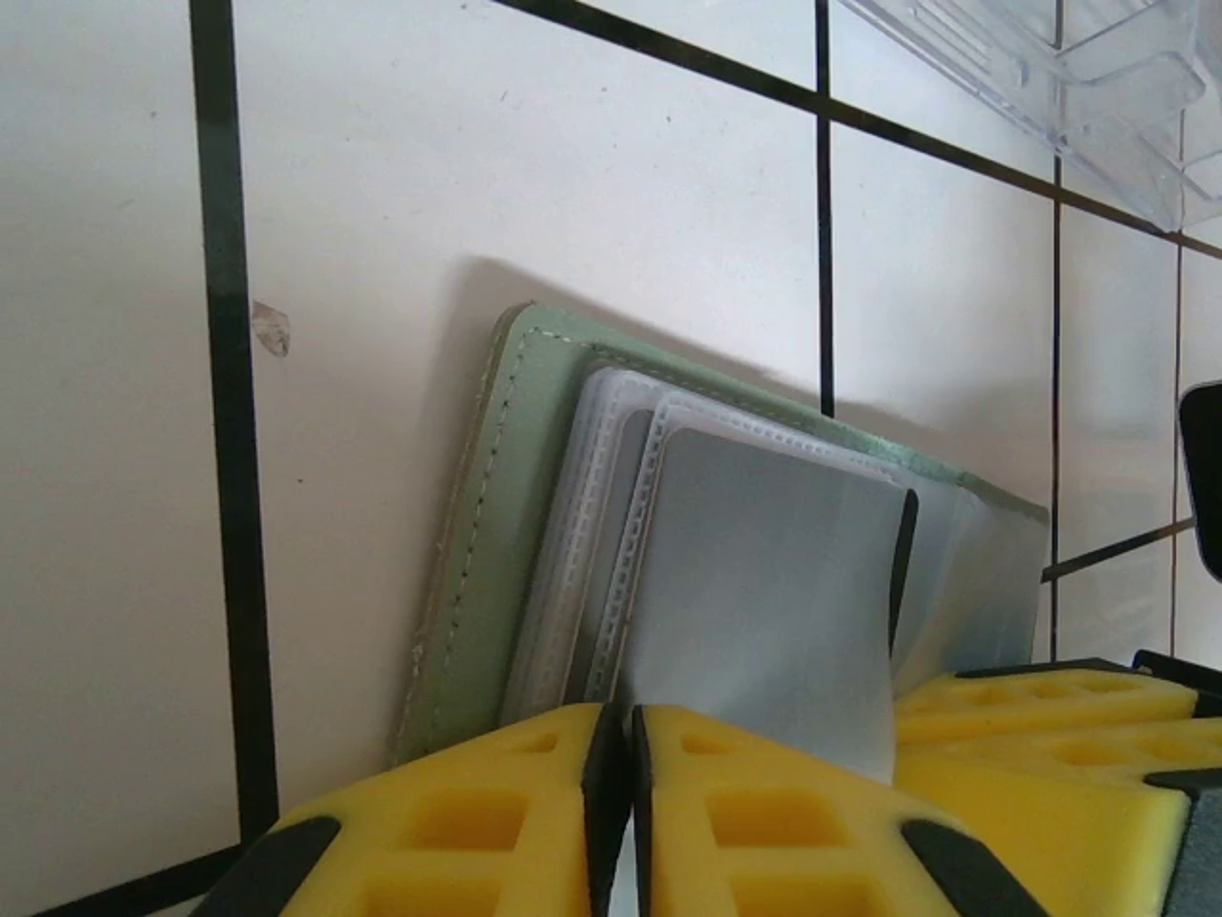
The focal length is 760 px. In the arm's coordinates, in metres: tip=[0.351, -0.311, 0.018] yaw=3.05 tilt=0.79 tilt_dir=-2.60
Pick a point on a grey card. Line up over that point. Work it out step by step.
Grey card: at (760, 602)
Spot straight below the gripper: (618, 738)
Error right in the picture ≈ 0.023 m
Error up in the picture ≈ 0.014 m
Picture right, in the arm's axes = (cos(yaw), sin(yaw)) = (cos(3.05), sin(3.05)) = (-0.996, 0.091)
Picture up, in the arm's axes = (-sin(yaw), cos(yaw)) = (-0.091, -0.996)
Move = error right × picture right + error up × picture up = 0.023 × (-0.996, 0.091) + 0.014 × (-0.091, -0.996) = (-0.024, -0.012) m
Target = tip + move = (0.351, -0.311) + (-0.024, -0.012) = (0.327, -0.323) m
Length of the move = √((-0.024)² + (-0.012)²) = 0.027 m
Already lined up (within 0.02 m)? 0.027 ≥ 0.02, so no
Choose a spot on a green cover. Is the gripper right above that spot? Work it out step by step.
Green cover: at (545, 348)
Spot straight below the gripper: (618, 738)
Error right in the picture ≈ -0.005 m
Error up in the picture ≈ 0.048 m
Picture right, in the arm's axes = (cos(yaw), sin(yaw)) = (cos(3.05), sin(3.05)) = (-0.996, 0.091)
Picture up, in the arm's axes = (-sin(yaw), cos(yaw)) = (-0.091, -0.996)
Move = error right × picture right + error up × picture up = -0.005 × (-0.996, 0.091) + 0.048 × (-0.091, -0.996) = (0.001, -0.048) m
Target = tip + move = (0.351, -0.311) + (0.001, -0.048) = (0.352, -0.359) m
Length of the move = √(0.001² + (-0.048)²) = 0.048 m
Lined up (within 0.02 m)? 0.048 ≥ 0.02, so no
